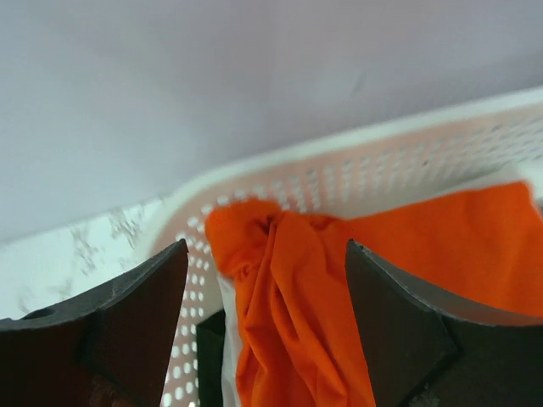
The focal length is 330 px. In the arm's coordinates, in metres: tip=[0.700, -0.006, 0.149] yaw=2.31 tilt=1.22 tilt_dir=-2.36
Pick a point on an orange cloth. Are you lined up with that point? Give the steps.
Orange cloth: pixel (473, 242)
Spot straight below the gripper: (277, 270)
Gap right in the picture ≈ 0.126 m
Gap up in the picture ≈ 0.016 m
Picture right, in the arm's axes = (cos(yaw), sin(yaw)) = (cos(2.31), sin(2.31)) = (-0.674, 0.739)
Picture up, in the arm's axes = (-sin(yaw), cos(yaw)) = (-0.739, -0.674)
Move = gap right × picture right + gap up × picture up = 0.126 × (-0.674, 0.739) + 0.016 × (-0.739, -0.674) = (-0.097, 0.082) m
New position = tip + move = (0.700, -0.006) + (-0.097, 0.082) = (0.603, 0.076) m
Distance to move = √((-0.097)² + 0.082²) = 0.127 m
Lined up (within 0.02 m)? 0.127 ≥ 0.02, so no
